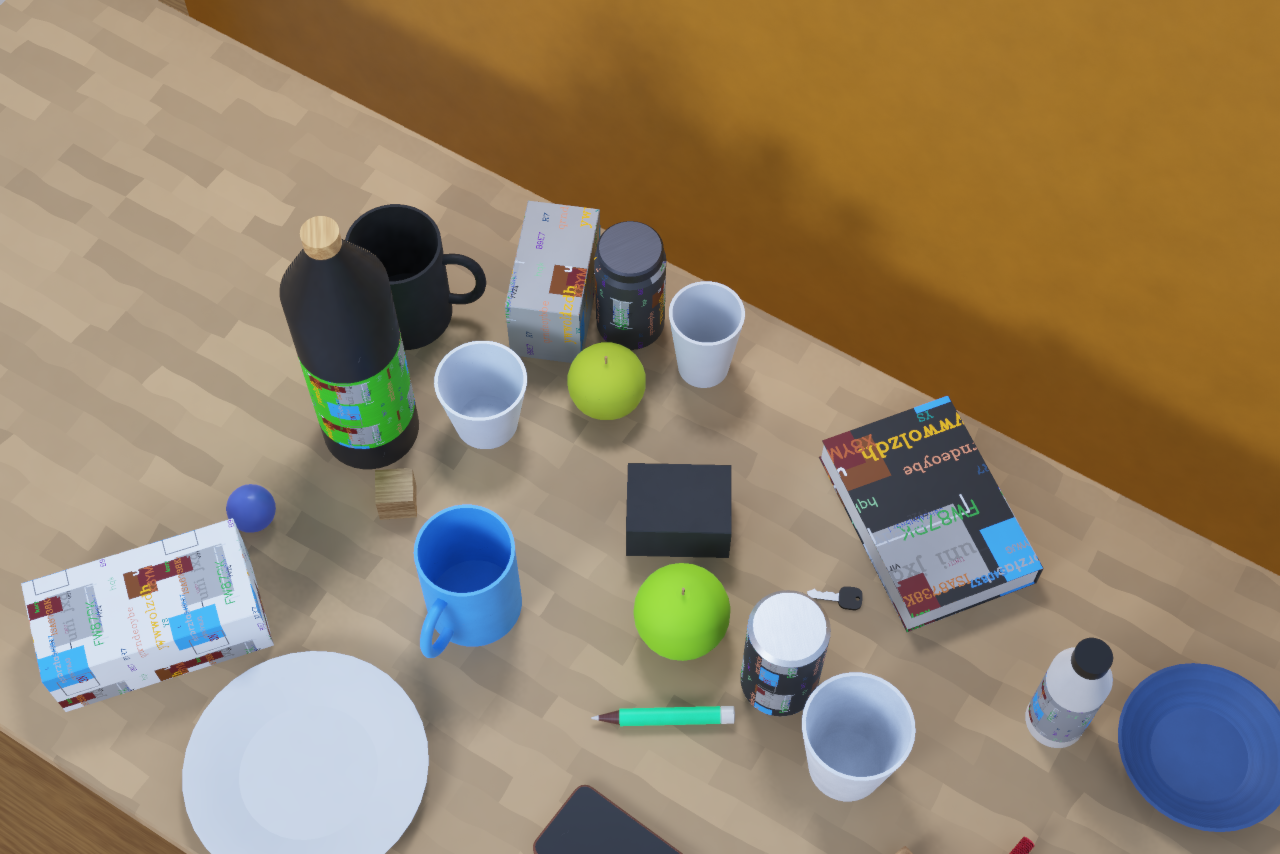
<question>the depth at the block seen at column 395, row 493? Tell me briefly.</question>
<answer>I'd say 1.59 metres.</answer>
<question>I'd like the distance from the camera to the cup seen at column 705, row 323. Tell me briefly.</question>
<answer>1.67 metres.</answer>
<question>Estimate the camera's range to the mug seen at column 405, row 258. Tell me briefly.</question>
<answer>It's roughly 1.71 metres from the lens.</answer>
